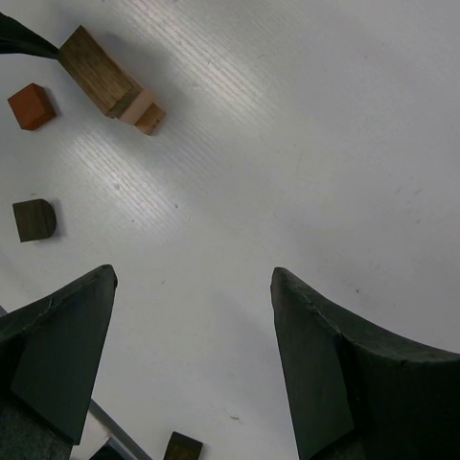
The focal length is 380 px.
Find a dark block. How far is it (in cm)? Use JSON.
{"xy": [34, 216], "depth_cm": 33.0}
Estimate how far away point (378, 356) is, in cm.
6.3
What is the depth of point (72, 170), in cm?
33.6
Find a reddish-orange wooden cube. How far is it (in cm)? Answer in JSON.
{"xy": [32, 107], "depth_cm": 32.2}
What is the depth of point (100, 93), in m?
0.263
